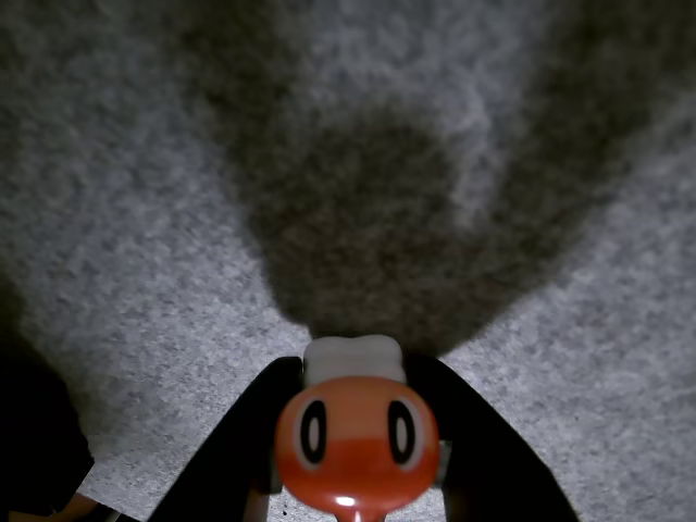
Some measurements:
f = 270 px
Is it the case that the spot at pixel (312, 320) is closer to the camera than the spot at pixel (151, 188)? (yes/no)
no
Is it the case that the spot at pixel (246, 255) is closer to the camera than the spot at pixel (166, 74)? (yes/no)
no
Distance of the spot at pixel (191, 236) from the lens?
0.082 m
